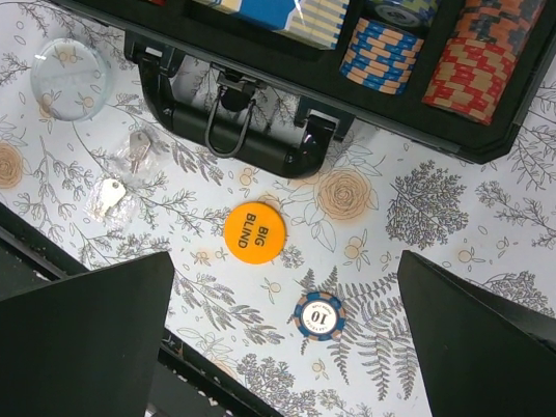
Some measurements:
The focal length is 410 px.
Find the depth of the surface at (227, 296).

Somewhere near 0.330 m.

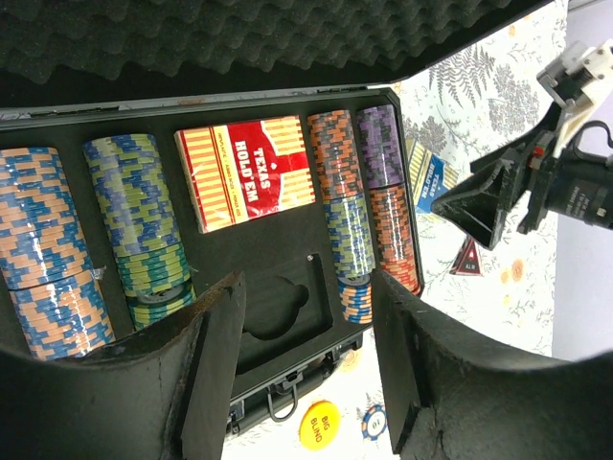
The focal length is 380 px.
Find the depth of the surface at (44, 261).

Somewhere near 0.191 m.

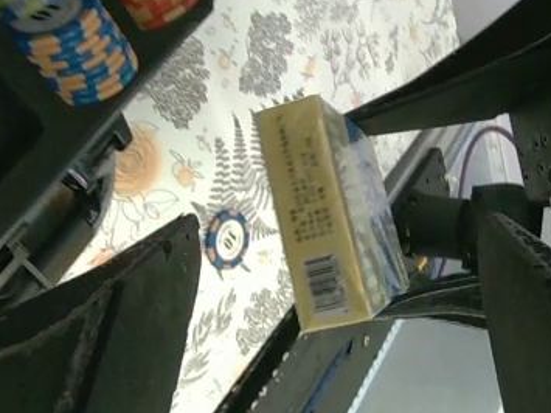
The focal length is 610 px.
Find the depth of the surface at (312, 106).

Somewhere near 0.174 m.

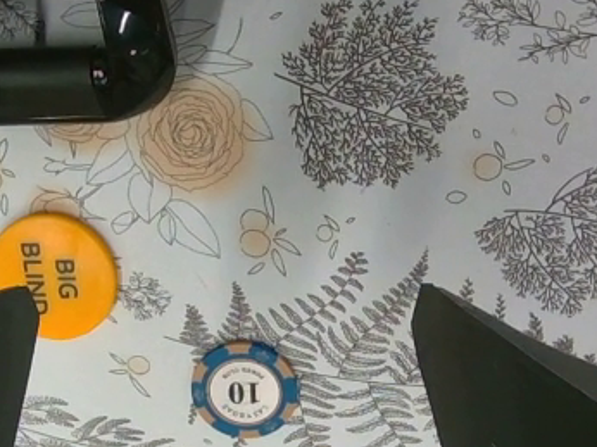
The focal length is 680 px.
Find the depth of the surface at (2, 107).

Somewhere near 0.203 m.

